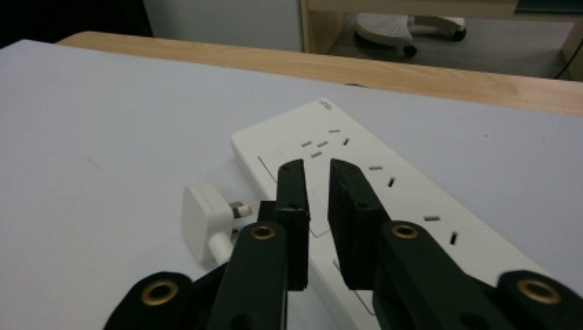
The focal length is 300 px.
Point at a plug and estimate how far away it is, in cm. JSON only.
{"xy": [209, 215], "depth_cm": 15.4}
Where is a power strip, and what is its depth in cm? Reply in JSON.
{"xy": [314, 134], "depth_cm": 21.1}
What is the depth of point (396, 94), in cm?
27.8
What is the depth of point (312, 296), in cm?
15.6
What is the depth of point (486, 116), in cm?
24.4
